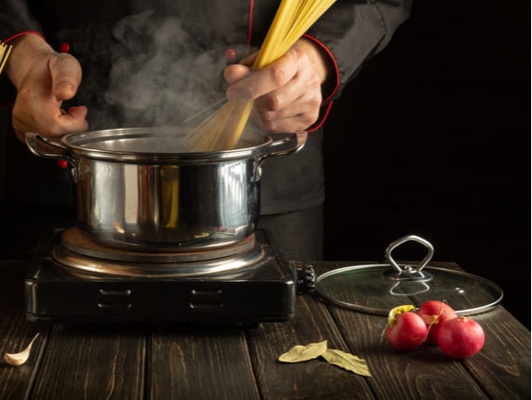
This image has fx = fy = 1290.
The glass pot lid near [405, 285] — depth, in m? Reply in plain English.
From the lens, the glass pot lid near [405, 285] is about 1.335 m away.
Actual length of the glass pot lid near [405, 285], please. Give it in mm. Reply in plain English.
Taking its longest dimension, the glass pot lid near [405, 285] measures about 194 mm.
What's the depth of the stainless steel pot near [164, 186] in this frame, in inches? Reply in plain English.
From the lens, the stainless steel pot near [164, 186] is about 47.4 in away.
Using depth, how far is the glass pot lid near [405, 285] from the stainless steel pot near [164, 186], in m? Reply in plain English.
Measured point to point, the glass pot lid near [405, 285] and the stainless steel pot near [164, 186] are 0.301 m apart.
